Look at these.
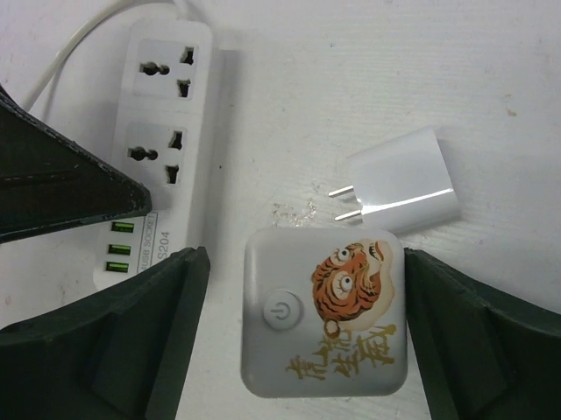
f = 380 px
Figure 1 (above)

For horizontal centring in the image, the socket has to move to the right.
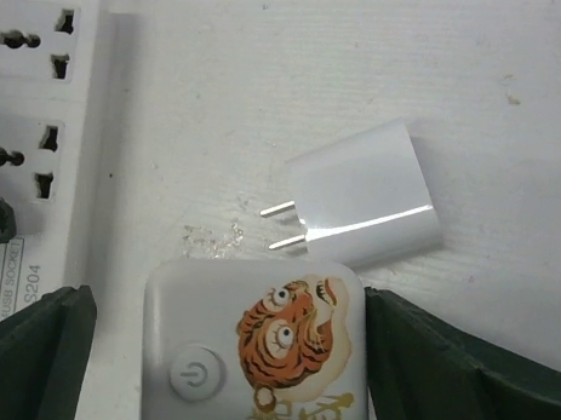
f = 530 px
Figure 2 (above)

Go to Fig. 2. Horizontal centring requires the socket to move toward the right.
